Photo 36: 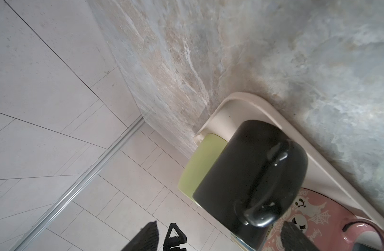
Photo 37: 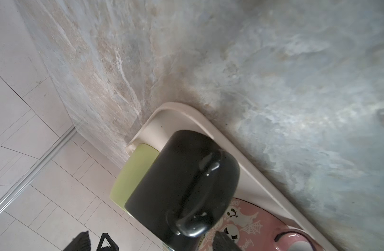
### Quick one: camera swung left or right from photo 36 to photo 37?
Right.

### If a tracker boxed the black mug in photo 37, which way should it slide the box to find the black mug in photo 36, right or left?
Right.

